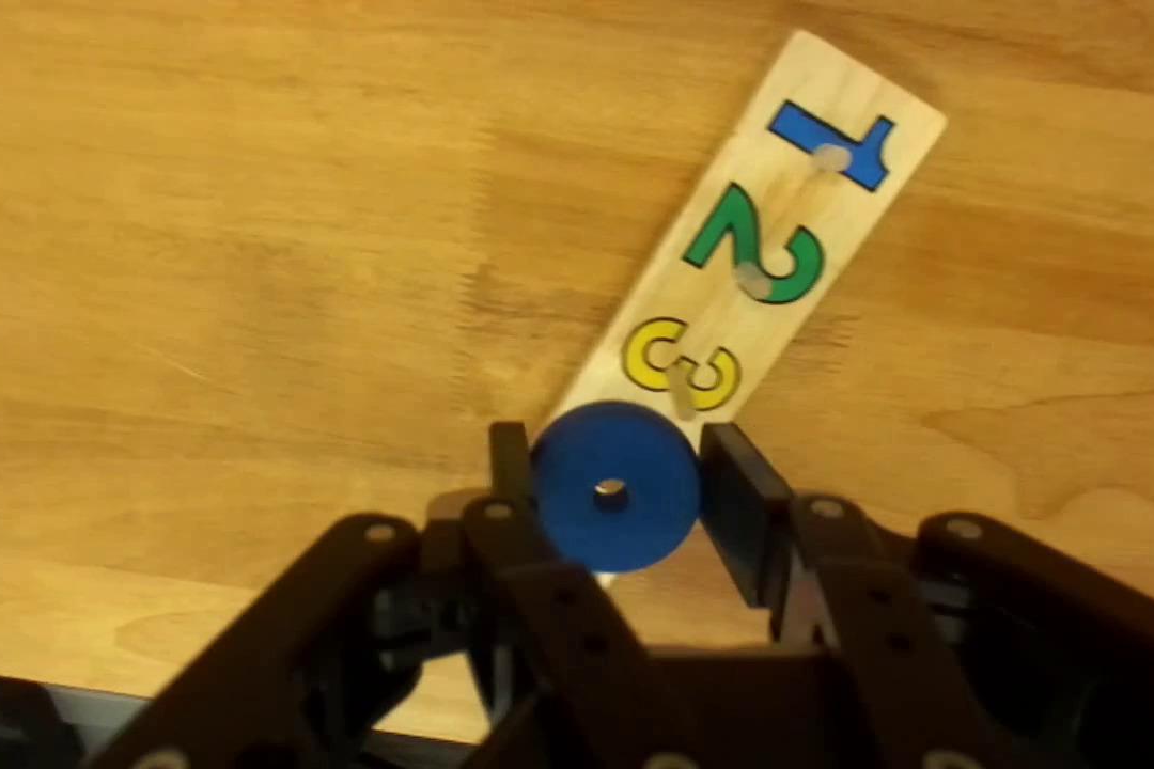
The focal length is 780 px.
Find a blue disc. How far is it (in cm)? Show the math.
Position in the image: (612, 457)
Edge pixels: (607, 402), (627, 570)
Size in pixels = sqrt((627 - 607)^2 + (570 - 402)^2) = 169 px
Real size ≈ 3.7 cm
Distance from the camera = focal length * real size / size in pixels = 780 * 3.7 / 169 = 17.1 cm
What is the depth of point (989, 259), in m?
0.26
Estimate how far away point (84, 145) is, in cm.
26.9
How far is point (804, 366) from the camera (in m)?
0.28
